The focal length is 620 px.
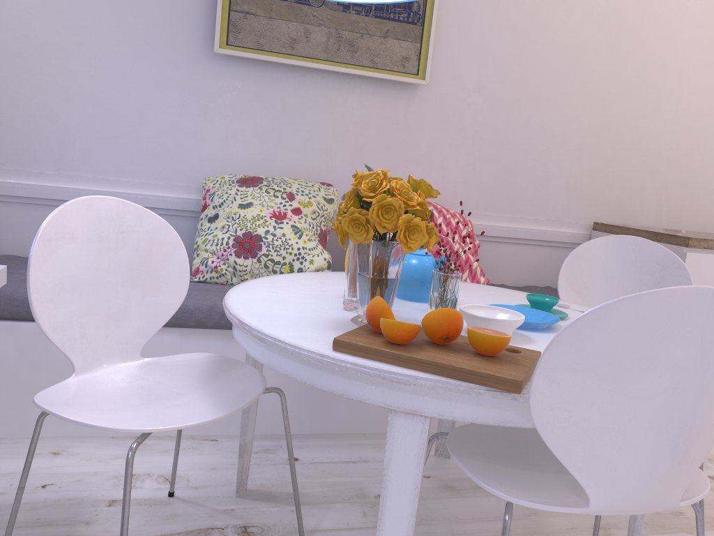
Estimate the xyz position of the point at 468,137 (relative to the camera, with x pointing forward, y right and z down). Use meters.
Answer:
(3.03, 0.54, -0.64)

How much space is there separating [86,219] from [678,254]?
7.82ft

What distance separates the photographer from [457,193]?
3065 millimetres

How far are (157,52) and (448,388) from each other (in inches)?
84.8

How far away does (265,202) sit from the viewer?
248 cm

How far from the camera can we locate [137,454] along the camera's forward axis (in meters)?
1.98

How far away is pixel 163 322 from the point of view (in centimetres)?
157

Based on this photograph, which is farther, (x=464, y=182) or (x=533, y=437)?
(x=464, y=182)

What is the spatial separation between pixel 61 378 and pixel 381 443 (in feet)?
3.65

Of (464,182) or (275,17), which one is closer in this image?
(275,17)

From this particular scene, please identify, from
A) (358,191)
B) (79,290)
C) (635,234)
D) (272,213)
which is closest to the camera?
(358,191)

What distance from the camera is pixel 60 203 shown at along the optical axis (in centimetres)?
259

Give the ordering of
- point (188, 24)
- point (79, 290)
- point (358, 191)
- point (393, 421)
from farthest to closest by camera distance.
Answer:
1. point (188, 24)
2. point (79, 290)
3. point (358, 191)
4. point (393, 421)

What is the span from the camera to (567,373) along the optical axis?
3.17 ft

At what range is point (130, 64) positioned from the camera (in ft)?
8.46

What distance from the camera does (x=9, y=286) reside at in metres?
2.00

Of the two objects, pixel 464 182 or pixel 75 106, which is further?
pixel 464 182

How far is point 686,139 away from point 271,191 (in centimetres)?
233

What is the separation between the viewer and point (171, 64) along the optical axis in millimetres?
2620

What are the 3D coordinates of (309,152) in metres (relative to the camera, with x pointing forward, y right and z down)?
(2.84, -0.22, -0.53)

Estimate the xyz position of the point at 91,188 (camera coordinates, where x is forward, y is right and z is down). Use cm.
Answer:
(261, -112, -33)

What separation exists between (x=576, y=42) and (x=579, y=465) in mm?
2642

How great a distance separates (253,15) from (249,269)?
1.10m
